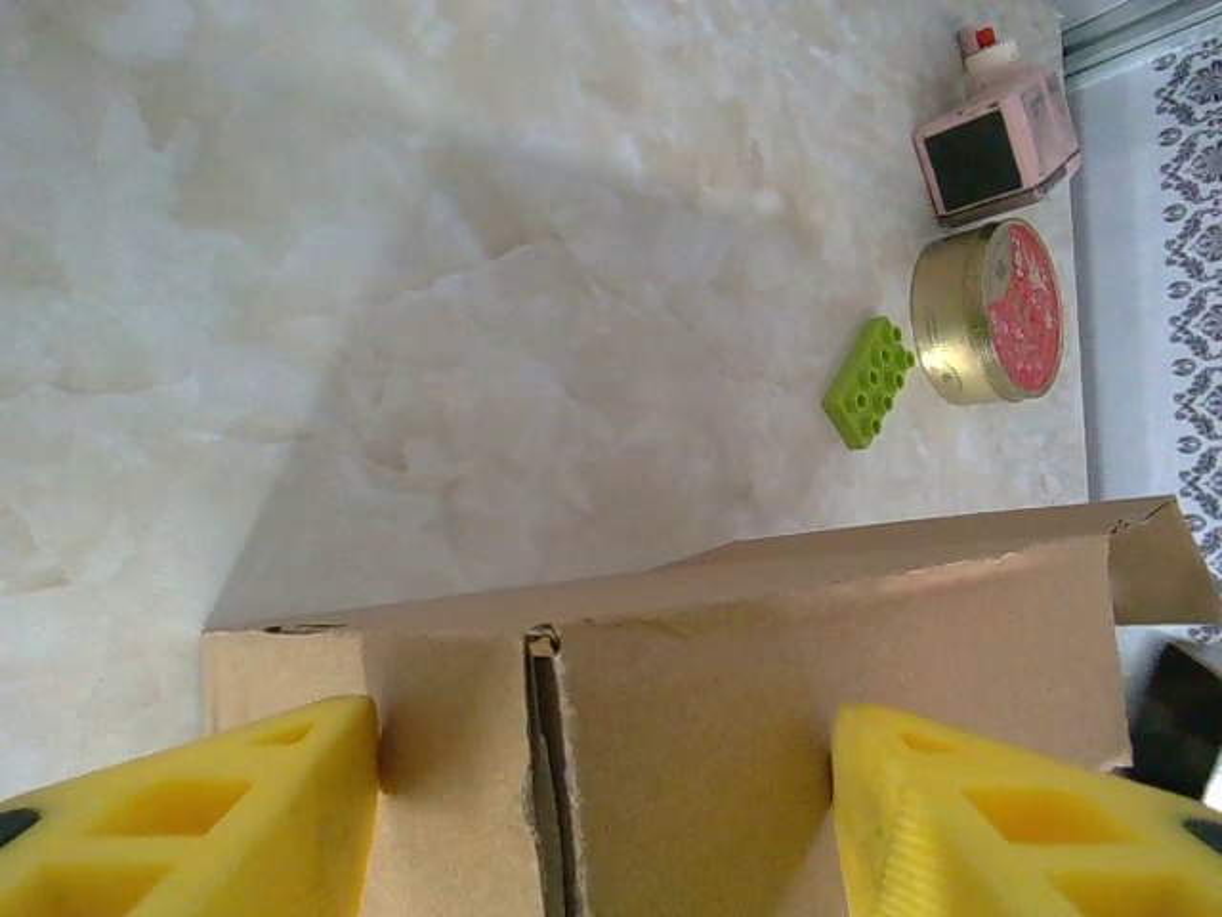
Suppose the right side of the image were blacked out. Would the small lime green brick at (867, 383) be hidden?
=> yes
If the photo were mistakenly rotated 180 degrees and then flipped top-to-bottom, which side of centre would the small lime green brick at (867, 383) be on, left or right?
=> left
